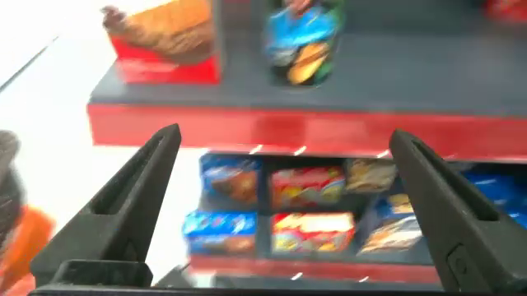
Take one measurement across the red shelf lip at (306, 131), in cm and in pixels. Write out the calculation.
Real size: about 4.2 cm
Edge pixels: (306, 154), (307, 110)
Size in pixels = sqrt((307 - 306)^2 + (154 - 110)^2) = 44 px
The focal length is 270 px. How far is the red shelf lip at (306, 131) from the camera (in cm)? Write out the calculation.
Depth = focal length * real size / size in pixels = 270 * 4.2 / 44 = 25.8 cm
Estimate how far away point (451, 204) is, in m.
0.085
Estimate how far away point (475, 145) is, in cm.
24.1
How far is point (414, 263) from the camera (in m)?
0.540
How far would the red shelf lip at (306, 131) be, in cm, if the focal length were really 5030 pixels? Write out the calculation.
Depth = focal length * real size / size in pixels = 5030 * 4.2 / 44 = 480.1 cm
